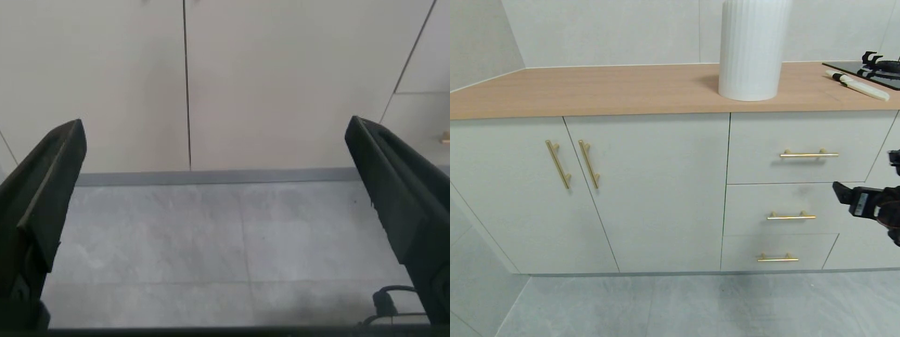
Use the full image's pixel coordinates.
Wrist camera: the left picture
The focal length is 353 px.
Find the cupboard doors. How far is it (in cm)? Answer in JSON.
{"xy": [280, 45], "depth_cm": 64.9}
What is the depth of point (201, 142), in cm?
82.7
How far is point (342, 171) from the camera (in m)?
0.965
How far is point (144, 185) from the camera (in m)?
1.023
